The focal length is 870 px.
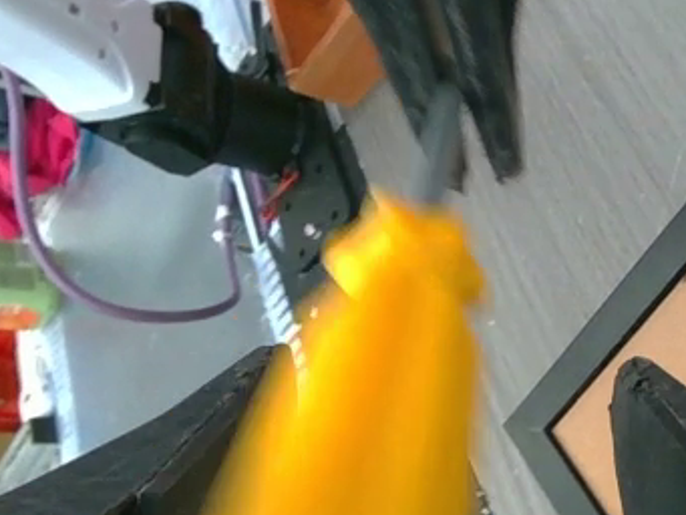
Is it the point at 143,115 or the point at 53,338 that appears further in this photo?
the point at 53,338

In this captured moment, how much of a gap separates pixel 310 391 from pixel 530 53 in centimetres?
40.4

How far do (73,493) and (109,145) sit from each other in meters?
0.861

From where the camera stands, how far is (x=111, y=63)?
0.479 m

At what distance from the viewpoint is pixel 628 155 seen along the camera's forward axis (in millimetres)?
391

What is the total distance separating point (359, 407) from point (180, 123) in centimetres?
46.8

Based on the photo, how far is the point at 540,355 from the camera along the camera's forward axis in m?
0.418

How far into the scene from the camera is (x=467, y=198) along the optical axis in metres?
0.477

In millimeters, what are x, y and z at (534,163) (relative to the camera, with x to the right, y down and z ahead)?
(99, -48, 438)

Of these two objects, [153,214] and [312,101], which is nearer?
[312,101]

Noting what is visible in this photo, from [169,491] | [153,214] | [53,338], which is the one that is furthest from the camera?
[53,338]

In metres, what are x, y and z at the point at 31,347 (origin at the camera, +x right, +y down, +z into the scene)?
(-0.341, 0.100, 1.024)

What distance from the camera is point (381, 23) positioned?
0.495ft

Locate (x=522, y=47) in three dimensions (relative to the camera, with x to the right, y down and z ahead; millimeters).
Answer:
(96, -112, 457)

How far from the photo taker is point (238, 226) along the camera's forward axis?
671 millimetres

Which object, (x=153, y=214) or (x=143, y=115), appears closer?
(x=143, y=115)

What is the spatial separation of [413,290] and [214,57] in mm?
489

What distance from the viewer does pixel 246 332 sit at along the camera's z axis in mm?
644

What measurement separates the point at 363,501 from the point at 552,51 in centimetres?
40.5

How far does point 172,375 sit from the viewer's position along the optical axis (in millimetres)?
732

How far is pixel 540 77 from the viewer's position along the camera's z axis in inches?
17.44

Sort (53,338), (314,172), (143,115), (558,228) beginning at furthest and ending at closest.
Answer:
(53,338) > (314,172) > (143,115) > (558,228)
